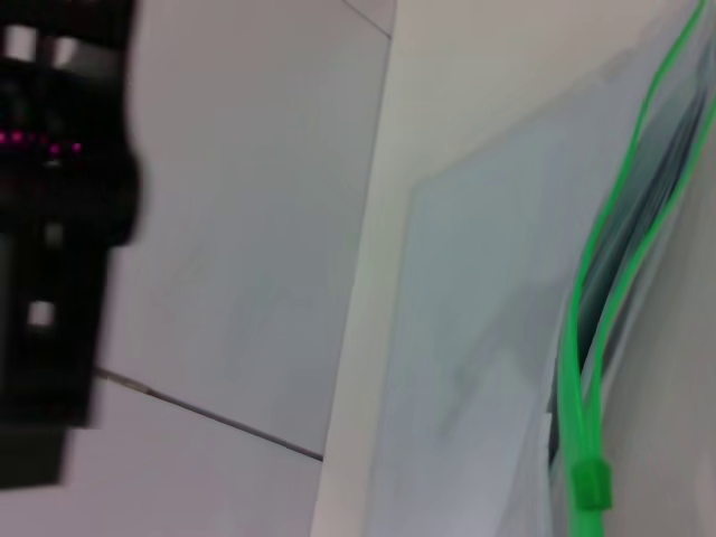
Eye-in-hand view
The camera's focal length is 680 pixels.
[request] Measure how far the point at (243, 516) and the point at (686, 515) are from each other.
(A) 117 millimetres (B) 243 millimetres (C) 56 millimetres (D) 503 millimetres
[reply] (B) 243 millimetres
[request] How much distance separates the camera from the point at (243, 516)?
(A) 229 millimetres (B) 394 millimetres
[reply] (B) 394 millimetres
[request] For this image, determine the depth of the point at (347, 95).
(A) 1622 millimetres (B) 2709 millimetres (C) 972 millimetres (D) 582 millimetres
[reply] (D) 582 millimetres
[request] What is the Euclidean distance between the point at (700, 173) and the point at (115, 370)?
(A) 534 millimetres (B) 304 millimetres
[reply] (B) 304 millimetres
[request] Distance from camera to the point at (434, 182): does it exceed 860 millimetres?
(A) No (B) Yes
[reply] (A) No
